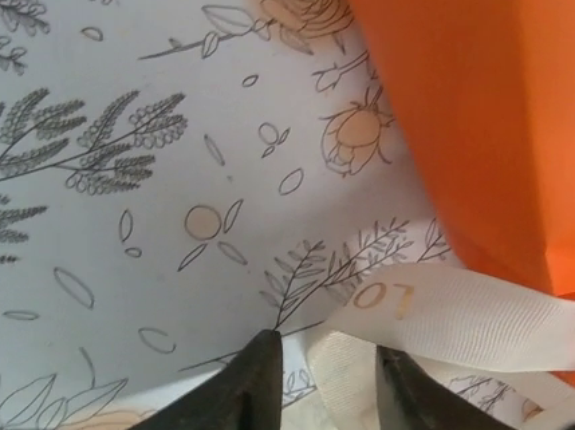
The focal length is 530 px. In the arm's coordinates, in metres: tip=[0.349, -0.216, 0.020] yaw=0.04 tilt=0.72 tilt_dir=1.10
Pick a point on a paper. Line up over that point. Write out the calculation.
Paper: pixel (570, 105)
Going straight down, the gripper lands at: (327, 344)
Error right in the image ~ 0.021 m
Error up in the image ~ 0.062 m
Image right, in the arm's axes = (cos(yaw), sin(yaw)) = (cos(0.04), sin(0.04)) = (0.999, 0.040)
Image up, in the arm's axes = (-sin(yaw), cos(yaw)) = (-0.040, 0.999)
Move = error right * image right + error up * image up = 0.021 * (0.999, 0.040) + 0.062 * (-0.040, 0.999) = (0.018, 0.063) m
Goal = tip + move = (0.349, -0.216) + (0.018, 0.063) = (0.367, -0.153) m
Length of the move = sqrt(0.018**2 + 0.063**2) = 0.066 m
Already lined up (within 0.02 m)? 0.066 >= 0.02, so no
